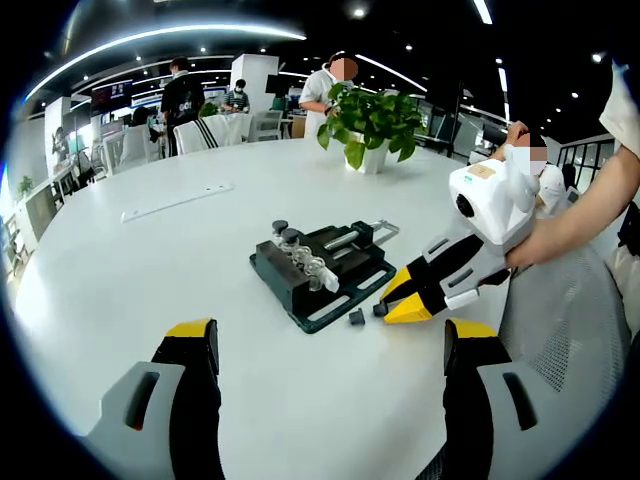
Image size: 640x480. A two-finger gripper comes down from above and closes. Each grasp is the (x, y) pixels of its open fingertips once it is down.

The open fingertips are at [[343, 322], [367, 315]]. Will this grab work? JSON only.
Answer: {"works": true}

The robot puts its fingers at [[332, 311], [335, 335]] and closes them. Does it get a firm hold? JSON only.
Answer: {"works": false, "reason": "misses"}

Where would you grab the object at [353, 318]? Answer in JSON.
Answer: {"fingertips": [[353, 308], [361, 331]]}

